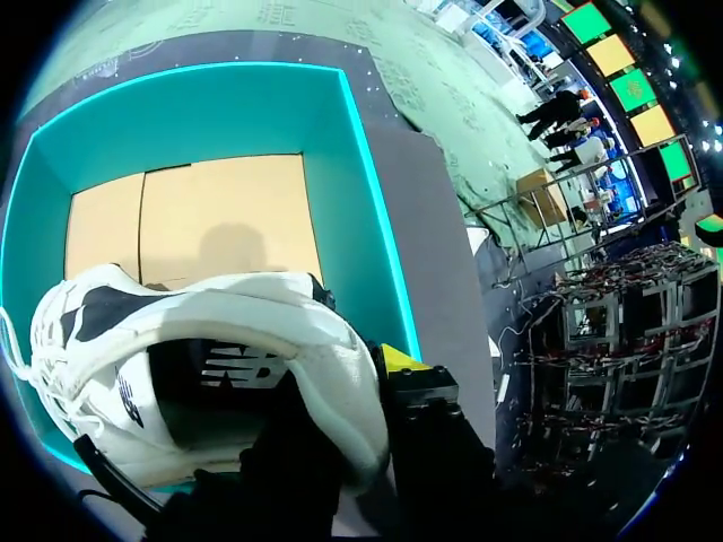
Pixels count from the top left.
Question: Compute the depth of the white shoe at [226, 328] in camera coordinates. [cm]
Answer: 6.4 cm.

Question: which is deeper the spot at pixel [297, 166] or the spot at pixel [482, 164]
Answer: The spot at pixel [482, 164].

Question: Please give distance of the white shoe at [226, 328] from the spot at pixel [493, 247]. [cm]
Answer: 196.2 cm.

Question: What's the camera's distance to the spot at pixel [262, 312] (cm)?
Answer: 7.0 cm.

